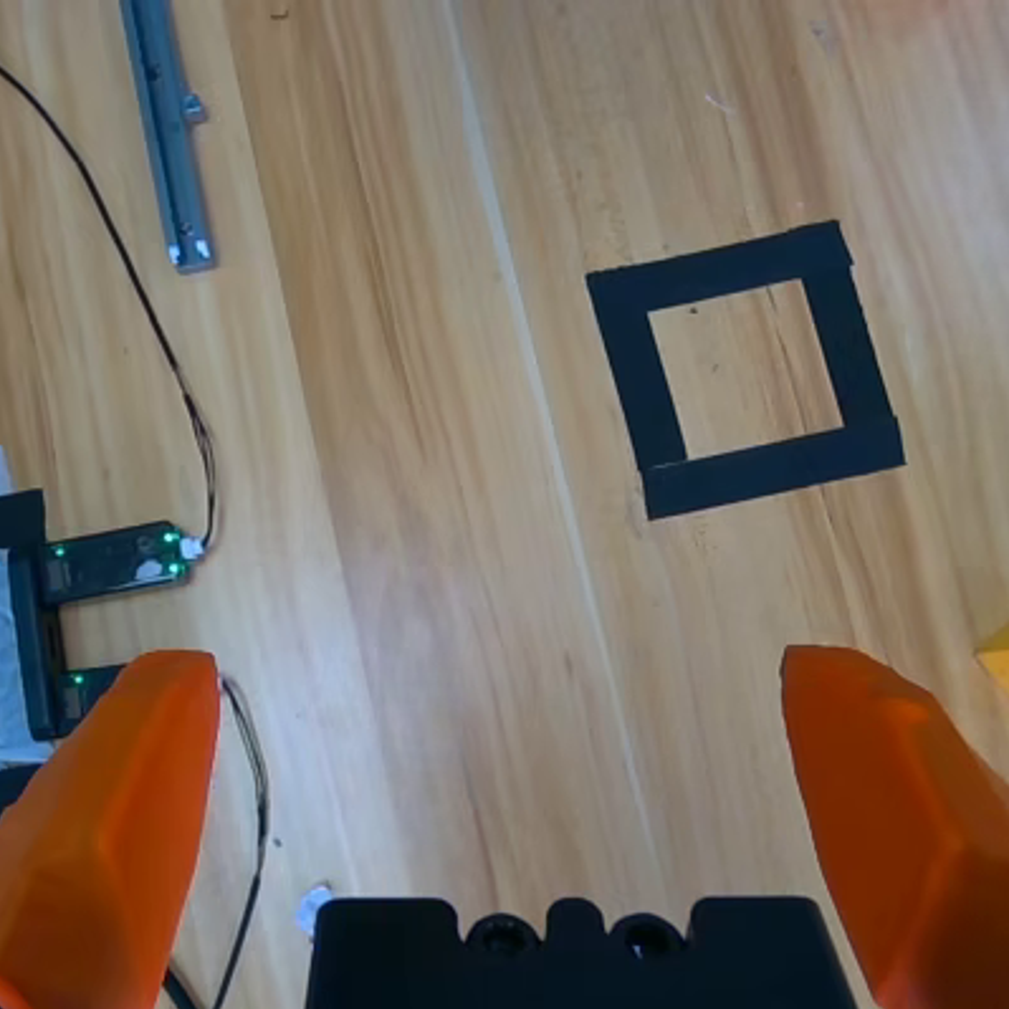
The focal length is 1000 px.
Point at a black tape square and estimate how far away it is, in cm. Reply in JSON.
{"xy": [807, 254], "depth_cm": 39.0}
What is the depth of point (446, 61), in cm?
40.1
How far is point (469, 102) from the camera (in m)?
0.40
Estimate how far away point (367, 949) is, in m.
0.08
